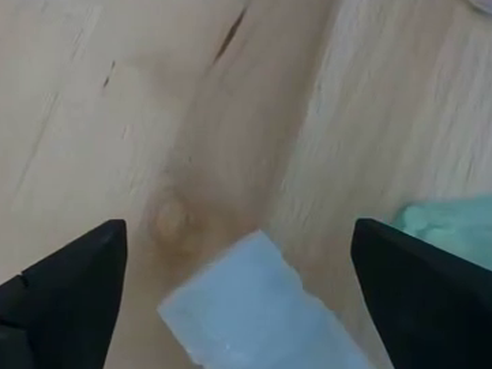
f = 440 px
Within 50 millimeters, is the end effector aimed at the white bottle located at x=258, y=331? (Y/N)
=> Y
